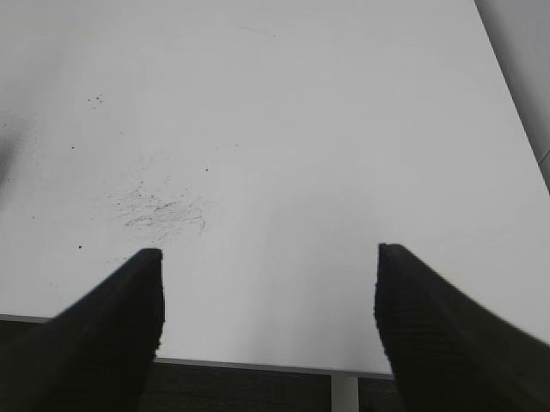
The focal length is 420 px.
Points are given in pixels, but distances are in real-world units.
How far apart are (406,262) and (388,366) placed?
0.26 meters

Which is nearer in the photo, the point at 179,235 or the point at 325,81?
the point at 179,235

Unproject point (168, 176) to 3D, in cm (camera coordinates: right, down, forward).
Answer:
(-11.2, -1.4, 43.6)

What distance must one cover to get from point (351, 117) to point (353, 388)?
0.72 m

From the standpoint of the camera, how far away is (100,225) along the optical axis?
1.311ft

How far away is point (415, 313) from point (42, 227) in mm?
393

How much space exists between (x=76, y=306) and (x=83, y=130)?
432mm

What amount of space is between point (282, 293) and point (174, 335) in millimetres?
93

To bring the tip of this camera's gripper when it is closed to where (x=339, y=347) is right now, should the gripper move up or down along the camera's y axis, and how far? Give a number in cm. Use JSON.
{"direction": "down", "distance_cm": 10.0}

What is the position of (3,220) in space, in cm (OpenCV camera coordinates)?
(-25.7, 2.8, 40.1)

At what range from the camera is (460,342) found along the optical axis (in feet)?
0.24

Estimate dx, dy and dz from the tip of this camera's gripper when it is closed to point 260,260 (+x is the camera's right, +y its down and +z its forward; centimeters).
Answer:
(-1.4, 3.8, 25.9)

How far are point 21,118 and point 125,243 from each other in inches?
8.59

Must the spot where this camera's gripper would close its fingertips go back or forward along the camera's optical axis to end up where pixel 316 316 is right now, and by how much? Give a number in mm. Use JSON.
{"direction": "forward", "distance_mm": 231}

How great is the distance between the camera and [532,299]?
0.36 meters

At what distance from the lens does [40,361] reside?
6.8 centimetres

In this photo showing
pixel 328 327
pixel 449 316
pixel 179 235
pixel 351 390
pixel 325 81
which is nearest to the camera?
pixel 449 316

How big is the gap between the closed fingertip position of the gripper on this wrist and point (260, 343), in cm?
23.8

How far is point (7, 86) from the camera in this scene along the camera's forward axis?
51.2 cm

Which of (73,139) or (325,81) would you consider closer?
(73,139)

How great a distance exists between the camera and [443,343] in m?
0.08

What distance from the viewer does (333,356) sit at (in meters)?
0.33

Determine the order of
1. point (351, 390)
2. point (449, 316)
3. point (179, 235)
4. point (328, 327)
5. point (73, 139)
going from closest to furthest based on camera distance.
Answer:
point (449, 316) → point (328, 327) → point (179, 235) → point (73, 139) → point (351, 390)

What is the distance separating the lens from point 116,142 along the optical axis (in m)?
0.46

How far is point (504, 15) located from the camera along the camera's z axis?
587 millimetres

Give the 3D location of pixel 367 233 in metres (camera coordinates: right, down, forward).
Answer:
(0.085, 0.042, 0.399)

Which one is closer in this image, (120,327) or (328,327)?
(120,327)
